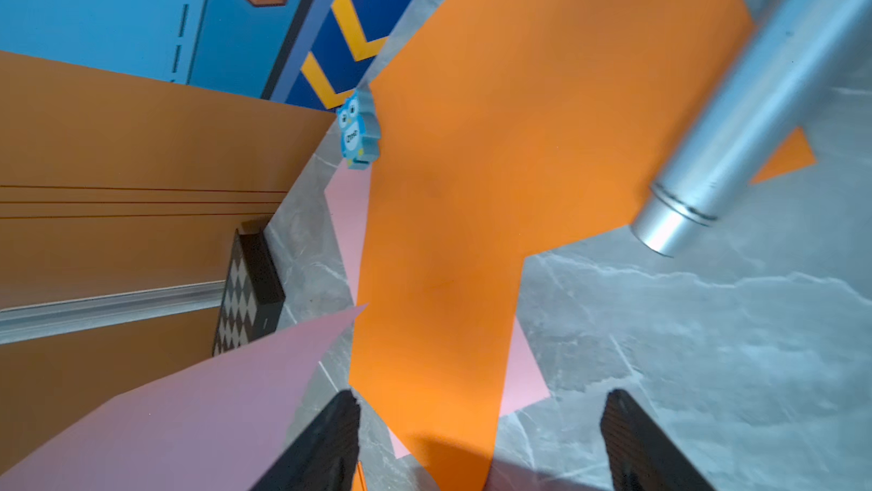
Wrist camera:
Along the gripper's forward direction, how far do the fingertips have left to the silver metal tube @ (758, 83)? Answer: 81 mm.
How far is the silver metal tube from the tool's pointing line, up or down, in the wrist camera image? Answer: Up by 64 mm.
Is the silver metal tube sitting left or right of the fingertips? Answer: Right.
